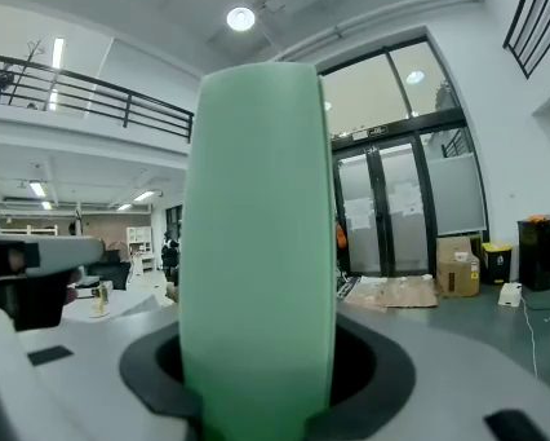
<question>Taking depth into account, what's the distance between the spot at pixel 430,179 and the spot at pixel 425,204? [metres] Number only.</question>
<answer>0.40</answer>
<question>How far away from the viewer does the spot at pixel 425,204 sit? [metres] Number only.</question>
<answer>2.51</answer>
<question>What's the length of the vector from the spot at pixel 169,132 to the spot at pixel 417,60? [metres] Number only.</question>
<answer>4.55</answer>
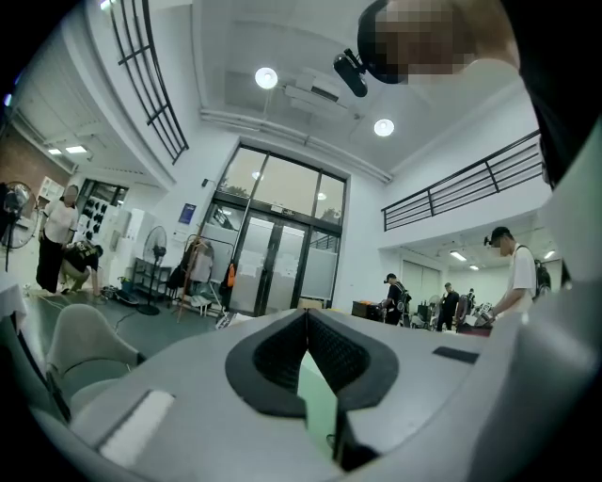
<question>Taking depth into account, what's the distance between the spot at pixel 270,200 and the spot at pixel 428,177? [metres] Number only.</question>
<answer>3.88</answer>
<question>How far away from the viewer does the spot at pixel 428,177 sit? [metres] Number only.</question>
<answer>2.59</answer>
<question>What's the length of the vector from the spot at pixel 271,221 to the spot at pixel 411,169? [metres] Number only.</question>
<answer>3.98</answer>
